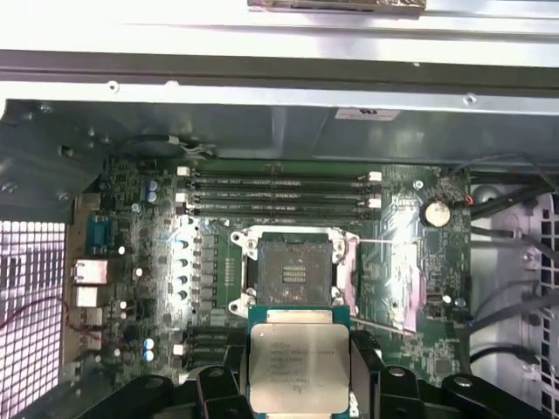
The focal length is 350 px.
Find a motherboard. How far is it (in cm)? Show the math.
Position in the image: (196, 240)
Edge pixels: (73, 272), (468, 272)
Size in the image = 468 − 73 = 395 px
Physical size ≈ 30.5 cm
Depth = focal length × physical size / size in the image = 350 × 30.5 / 395 = 27.0 cm
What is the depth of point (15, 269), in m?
0.19
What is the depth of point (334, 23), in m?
0.31
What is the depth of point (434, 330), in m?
0.28
